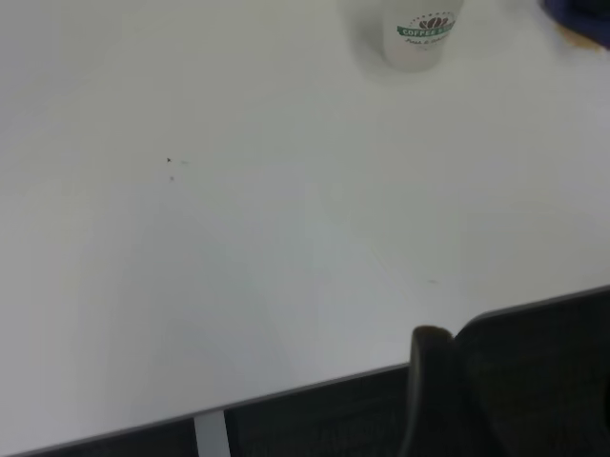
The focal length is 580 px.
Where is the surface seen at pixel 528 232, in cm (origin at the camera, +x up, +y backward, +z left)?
(0.2, -52.5, -19.4)

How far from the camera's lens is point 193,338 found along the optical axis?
487mm

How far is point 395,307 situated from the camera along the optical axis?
1.630 feet

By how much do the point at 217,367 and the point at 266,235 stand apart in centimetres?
12.4

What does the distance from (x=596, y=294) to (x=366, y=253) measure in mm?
205

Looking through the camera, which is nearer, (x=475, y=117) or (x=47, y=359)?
(x=47, y=359)

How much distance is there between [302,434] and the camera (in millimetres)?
1380

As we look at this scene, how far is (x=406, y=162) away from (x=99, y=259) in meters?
0.295

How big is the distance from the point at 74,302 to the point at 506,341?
47.39 inches

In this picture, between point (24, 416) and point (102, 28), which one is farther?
point (102, 28)

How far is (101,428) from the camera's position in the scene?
17.99 inches

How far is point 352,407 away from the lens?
1403mm

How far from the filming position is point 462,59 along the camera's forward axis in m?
0.610

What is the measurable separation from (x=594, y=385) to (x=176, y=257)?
4.109 feet

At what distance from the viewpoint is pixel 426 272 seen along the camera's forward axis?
51.0cm

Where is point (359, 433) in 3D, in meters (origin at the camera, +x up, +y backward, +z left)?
(-0.466, -1.376, -0.113)

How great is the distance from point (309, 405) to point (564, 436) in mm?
598

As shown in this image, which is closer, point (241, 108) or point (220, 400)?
point (220, 400)

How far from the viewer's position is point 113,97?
1.943 ft

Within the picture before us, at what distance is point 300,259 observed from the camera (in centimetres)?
51.6

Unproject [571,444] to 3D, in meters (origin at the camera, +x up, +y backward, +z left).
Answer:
(-0.485, -1.365, -0.601)
